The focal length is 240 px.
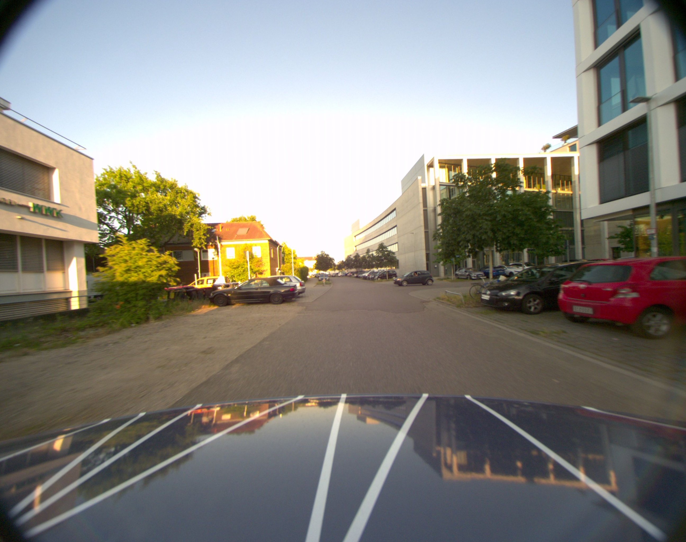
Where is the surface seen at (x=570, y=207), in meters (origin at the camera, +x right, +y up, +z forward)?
(46.27, 13.64, 49.33)

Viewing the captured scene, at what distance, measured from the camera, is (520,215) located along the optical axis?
9.00 m

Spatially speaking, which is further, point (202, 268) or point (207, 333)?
point (202, 268)

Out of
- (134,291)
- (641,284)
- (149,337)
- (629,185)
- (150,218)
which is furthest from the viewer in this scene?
(150,218)

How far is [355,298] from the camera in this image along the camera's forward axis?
1499 cm

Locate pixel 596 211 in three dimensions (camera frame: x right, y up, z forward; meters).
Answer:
(11.44, 2.81, 10.93)

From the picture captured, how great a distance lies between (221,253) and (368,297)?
2216cm

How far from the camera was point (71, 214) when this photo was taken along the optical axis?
12287 mm

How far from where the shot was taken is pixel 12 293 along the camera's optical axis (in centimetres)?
1051

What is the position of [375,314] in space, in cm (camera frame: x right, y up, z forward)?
(122, -159, 936)

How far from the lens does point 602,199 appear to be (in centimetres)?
1089

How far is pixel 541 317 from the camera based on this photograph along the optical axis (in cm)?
718

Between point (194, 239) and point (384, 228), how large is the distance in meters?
40.2

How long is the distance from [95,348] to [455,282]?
27.9 meters

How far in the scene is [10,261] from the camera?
10.4 meters

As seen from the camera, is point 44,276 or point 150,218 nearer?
point 44,276

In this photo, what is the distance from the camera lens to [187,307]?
11.3m

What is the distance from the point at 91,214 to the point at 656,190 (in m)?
25.8

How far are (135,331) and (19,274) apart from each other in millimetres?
8301

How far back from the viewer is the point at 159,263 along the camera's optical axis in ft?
30.1

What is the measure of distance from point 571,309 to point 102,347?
38.3 feet

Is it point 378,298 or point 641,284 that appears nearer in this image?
point 641,284

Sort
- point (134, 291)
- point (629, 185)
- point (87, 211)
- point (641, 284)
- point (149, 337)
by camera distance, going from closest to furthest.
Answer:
point (641, 284)
point (149, 337)
point (134, 291)
point (629, 185)
point (87, 211)
